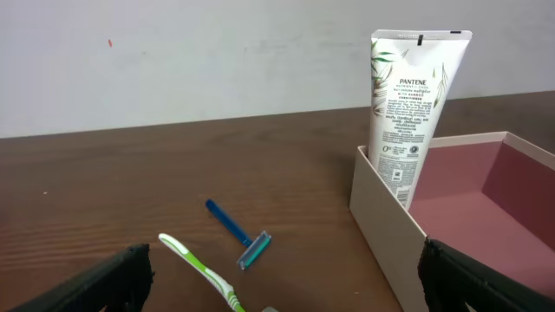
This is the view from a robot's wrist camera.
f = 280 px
- Would a gripper moving from the white Pantene tube at <417, 56> to the toothbrush at <170, 242> need to go leftward in the frame?
= yes
- When the gripper slides sideways to push the white Pantene tube at <417, 56>, which side of the gripper leads, right or left, from the camera's view?
= right
- A puck slides from the toothbrush at <170, 242> horizontally toward the right border of the image. Will it go over the image's central vertical line?
= yes
